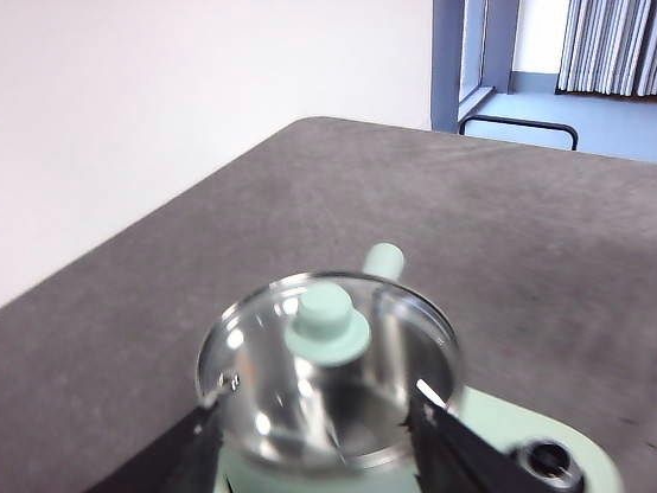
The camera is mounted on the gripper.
[request] Along the line the hand is pointing, how far ahead of the fingertips does the pot handle lie in inches? Tell me briefly.
[reply] Something like 12.3 inches.
[request] What lateral offset separates the pot handle from the gripper's fingertips in inches? Tell me briefly.
[reply] Probably 2.2 inches right.
